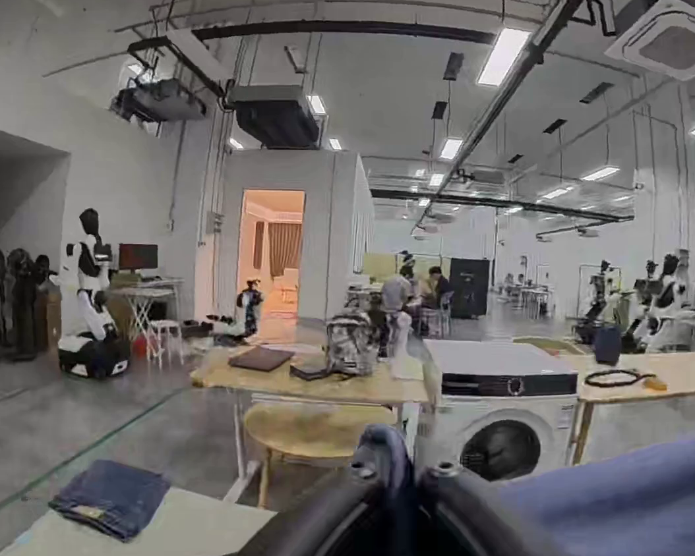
What is the distance between the camera and the spot at <325, 378>? Approximately 5.2 ft
Of the spot at <113, 420> and the spot at <652, 188>, which is a longer way from the camera? The spot at <652, 188>
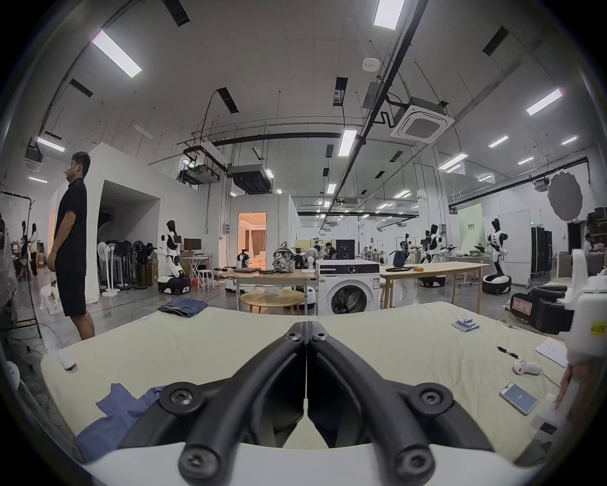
What is the distance between the camera and the spot at <154, 237>? Approximately 12.7 ft
Of the spot at <363, 95> and the spot at <287, 158>, which is a longer way from the camera? The spot at <287, 158>
